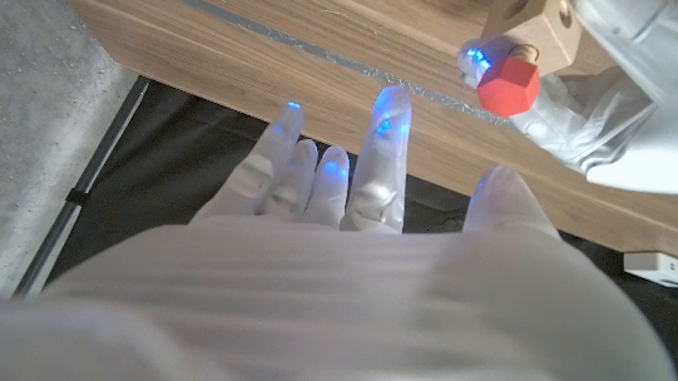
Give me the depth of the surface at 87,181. 21 inches.
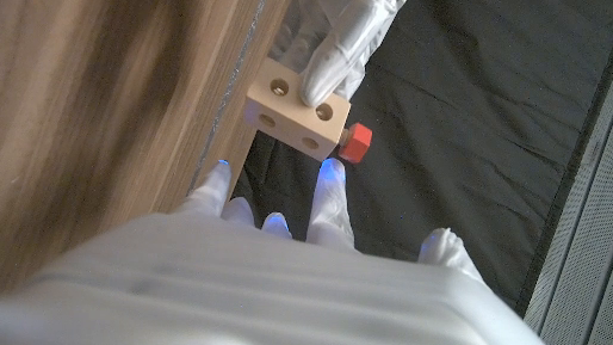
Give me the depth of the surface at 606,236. 46 inches.
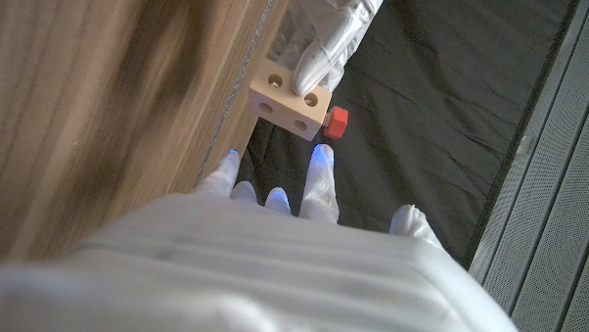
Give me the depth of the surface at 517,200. 47 inches.
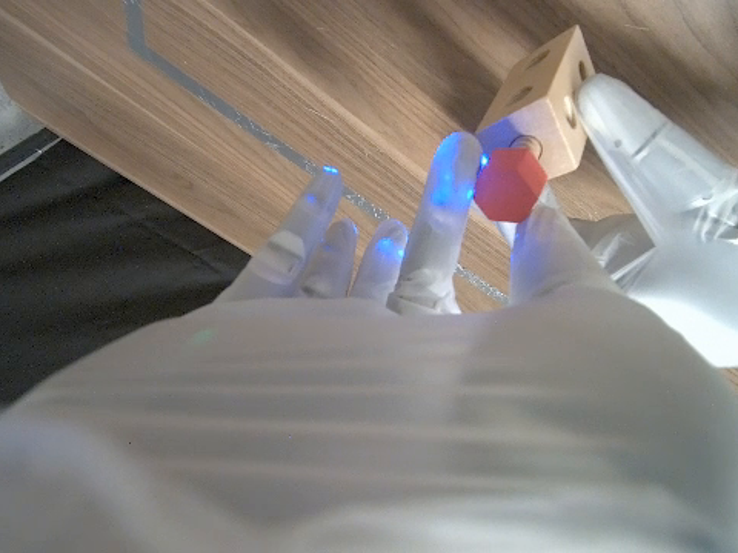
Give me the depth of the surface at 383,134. 13 inches.
